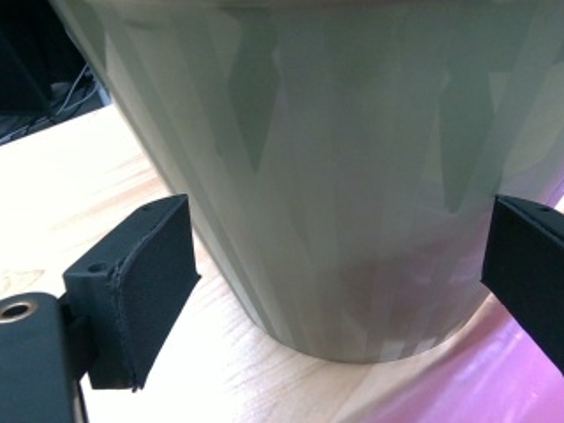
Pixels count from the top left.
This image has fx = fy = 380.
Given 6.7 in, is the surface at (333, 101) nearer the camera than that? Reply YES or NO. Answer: YES
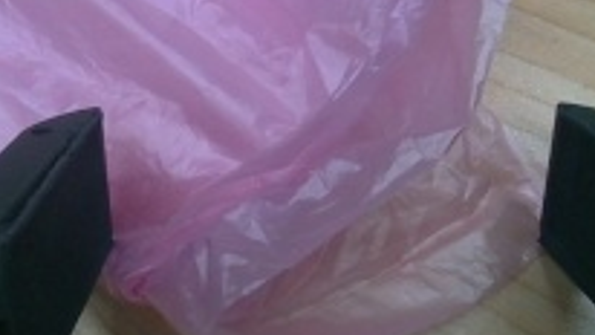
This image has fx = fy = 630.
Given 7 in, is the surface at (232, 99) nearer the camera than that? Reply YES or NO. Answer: YES
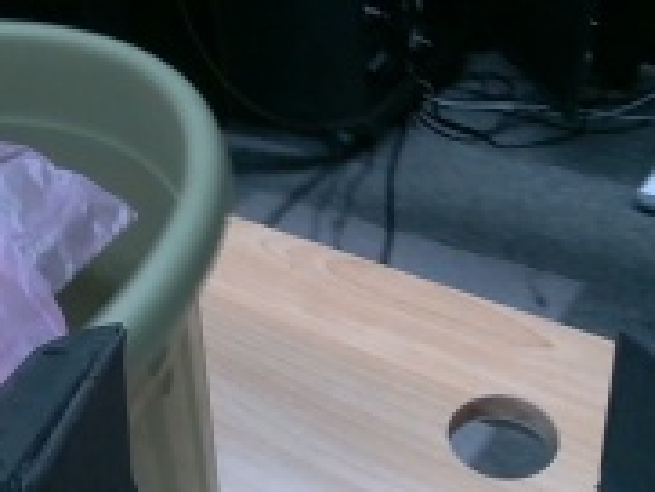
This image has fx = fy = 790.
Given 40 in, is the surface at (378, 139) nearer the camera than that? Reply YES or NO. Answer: NO
